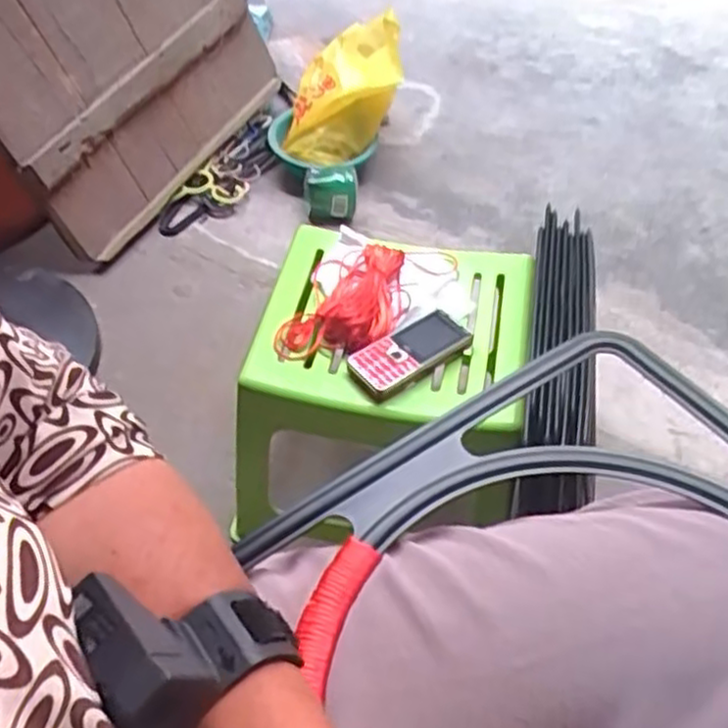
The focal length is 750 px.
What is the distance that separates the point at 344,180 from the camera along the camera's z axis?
140.2cm

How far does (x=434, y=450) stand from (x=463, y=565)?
67 mm

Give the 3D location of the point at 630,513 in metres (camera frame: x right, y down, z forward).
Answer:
(0.133, 0.075, 0.376)

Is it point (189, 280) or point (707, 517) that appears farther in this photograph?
point (189, 280)

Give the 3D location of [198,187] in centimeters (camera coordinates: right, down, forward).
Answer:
(-31.9, -34.0, 144.9)

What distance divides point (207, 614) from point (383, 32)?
1524 mm

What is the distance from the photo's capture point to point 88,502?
31.3 cm

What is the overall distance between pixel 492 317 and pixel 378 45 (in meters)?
0.91

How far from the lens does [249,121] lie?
62.88 inches

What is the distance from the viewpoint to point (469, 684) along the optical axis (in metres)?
0.32

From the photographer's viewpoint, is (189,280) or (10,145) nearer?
(10,145)

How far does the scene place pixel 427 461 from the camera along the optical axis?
0.39 metres

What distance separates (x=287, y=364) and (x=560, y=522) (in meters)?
0.43

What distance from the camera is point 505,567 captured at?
0.35 m

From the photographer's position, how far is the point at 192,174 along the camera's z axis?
1.45 meters

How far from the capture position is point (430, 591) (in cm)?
34.1

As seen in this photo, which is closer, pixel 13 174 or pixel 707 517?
pixel 707 517

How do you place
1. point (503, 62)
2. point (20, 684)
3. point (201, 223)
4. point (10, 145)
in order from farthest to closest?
point (503, 62) > point (201, 223) > point (10, 145) > point (20, 684)

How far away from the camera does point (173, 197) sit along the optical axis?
1414mm

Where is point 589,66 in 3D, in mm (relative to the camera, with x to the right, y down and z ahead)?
(508, -671, 1706)

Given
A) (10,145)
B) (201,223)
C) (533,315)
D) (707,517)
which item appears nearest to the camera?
(707,517)

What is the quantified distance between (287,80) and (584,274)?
110.9 centimetres

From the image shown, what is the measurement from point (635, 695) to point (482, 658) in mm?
68
